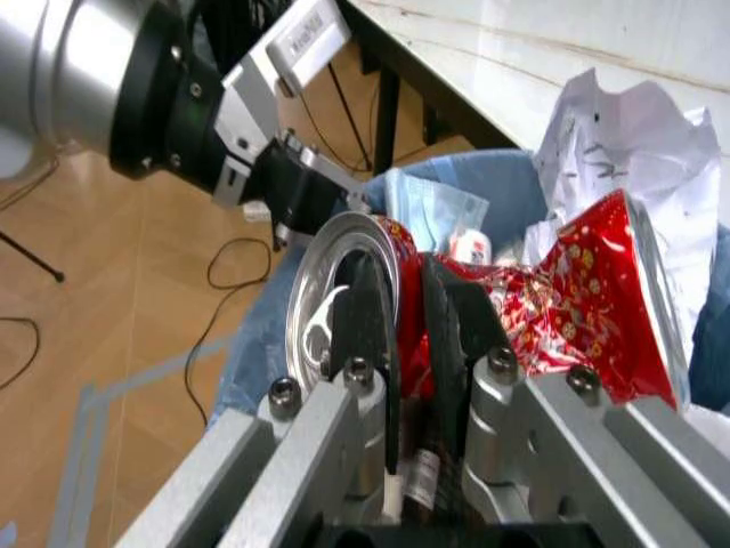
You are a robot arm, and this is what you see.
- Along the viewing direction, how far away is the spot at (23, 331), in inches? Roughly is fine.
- 56 in
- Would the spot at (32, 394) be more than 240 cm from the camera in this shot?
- Nope
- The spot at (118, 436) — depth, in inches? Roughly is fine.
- 44 in
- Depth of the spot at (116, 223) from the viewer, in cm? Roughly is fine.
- 179 cm
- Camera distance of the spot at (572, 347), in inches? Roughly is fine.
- 5 in
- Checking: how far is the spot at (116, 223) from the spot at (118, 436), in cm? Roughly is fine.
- 98 cm
